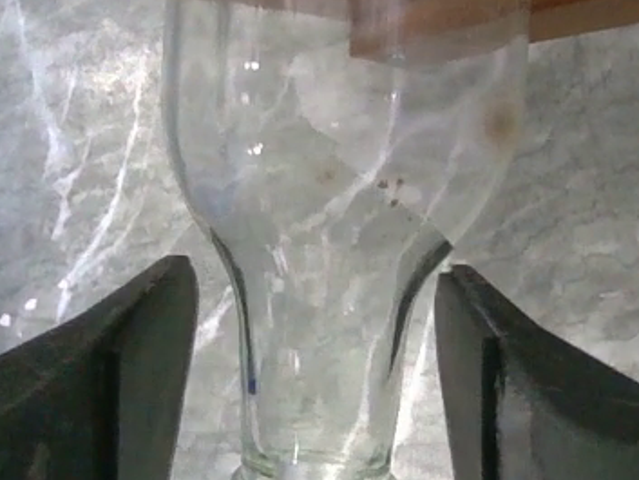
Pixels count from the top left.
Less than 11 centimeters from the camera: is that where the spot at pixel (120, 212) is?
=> No
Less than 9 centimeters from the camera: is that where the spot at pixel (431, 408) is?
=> No
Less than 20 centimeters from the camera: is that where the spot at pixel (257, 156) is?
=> Yes
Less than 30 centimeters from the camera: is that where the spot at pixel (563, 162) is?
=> Yes
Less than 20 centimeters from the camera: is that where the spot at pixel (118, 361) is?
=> Yes
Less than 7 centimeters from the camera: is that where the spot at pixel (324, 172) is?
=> No
